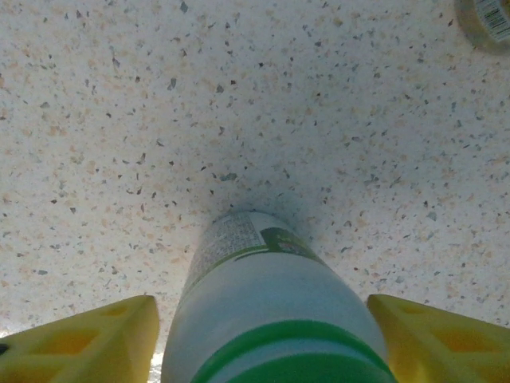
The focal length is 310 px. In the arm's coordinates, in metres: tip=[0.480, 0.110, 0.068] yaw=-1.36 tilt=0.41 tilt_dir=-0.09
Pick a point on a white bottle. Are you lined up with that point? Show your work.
White bottle: pixel (239, 239)
Where the gripper would land: (245, 262)
Offset right in the image ≈ -0.006 m
Offset up in the image ≈ 0.022 m
Image right, in the arm's axes = (cos(yaw), sin(yaw)) = (cos(-1.36), sin(-1.36)) = (0.209, -0.978)
Image up, in the arm's axes = (-sin(yaw), cos(yaw)) = (0.978, 0.209)
Move = offset right × image right + offset up × image up = -0.006 × (0.209, -0.978) + 0.022 × (0.978, 0.209) = (0.020, 0.010) m
Target = tip + move = (0.480, 0.110) + (0.020, 0.010) = (0.500, 0.120) m
Length of the move = √(0.020² + 0.010²) = 0.022 m
Lined up (within 0.02 m)? 0.022 ≥ 0.02, so no
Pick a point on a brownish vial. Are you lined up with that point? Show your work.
Brownish vial: pixel (486, 20)
Where the gripper would land: (245, 262)
Offset right in the image ≈ 0.104 m
Offset up in the image ≈ 0.105 m
Image right, in the arm's axes = (cos(yaw), sin(yaw)) = (cos(-1.36), sin(-1.36)) = (0.209, -0.978)
Image up, in the arm's axes = (-sin(yaw), cos(yaw)) = (0.978, 0.209)
Move = offset right × image right + offset up × image up = 0.104 × (0.209, -0.978) + 0.105 × (0.978, 0.209) = (0.124, -0.080) m
Target = tip + move = (0.480, 0.110) + (0.124, -0.080) = (0.604, 0.030) m
Length of the move = √(0.124² + (-0.080)²) = 0.148 m
Lined up (within 0.02 m)? 0.148 ≥ 0.02, so no
